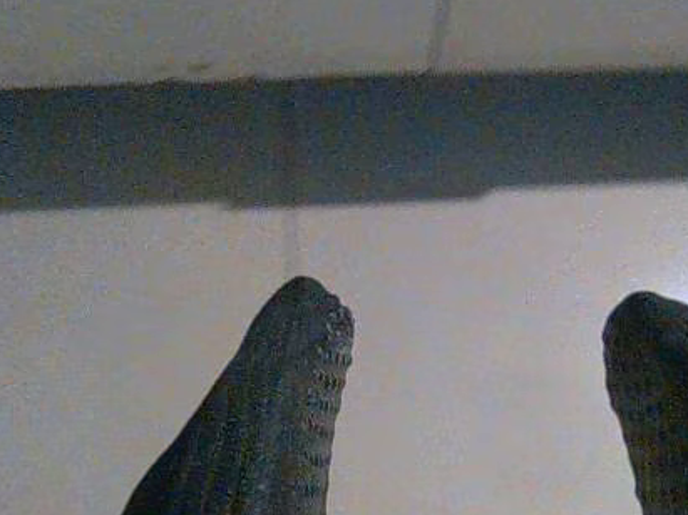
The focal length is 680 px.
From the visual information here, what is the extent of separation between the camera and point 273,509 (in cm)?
6.7

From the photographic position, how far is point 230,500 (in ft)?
0.208

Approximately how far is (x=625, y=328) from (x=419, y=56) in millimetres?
607

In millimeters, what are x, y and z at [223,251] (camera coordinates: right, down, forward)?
(-125, -6, 719)

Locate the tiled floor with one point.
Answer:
[82,362]

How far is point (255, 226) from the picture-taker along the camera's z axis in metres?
0.726

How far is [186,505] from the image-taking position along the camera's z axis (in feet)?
0.207

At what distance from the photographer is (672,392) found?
0.076m

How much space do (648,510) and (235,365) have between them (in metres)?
0.057

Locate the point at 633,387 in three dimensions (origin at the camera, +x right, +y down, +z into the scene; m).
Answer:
(0.040, 0.018, 0.090)

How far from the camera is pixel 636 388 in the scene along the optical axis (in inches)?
3.47

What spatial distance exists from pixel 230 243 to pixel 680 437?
0.667 m

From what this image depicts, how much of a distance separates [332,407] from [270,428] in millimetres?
28

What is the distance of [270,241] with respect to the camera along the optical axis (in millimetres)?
719

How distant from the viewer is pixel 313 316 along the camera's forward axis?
0.090 meters
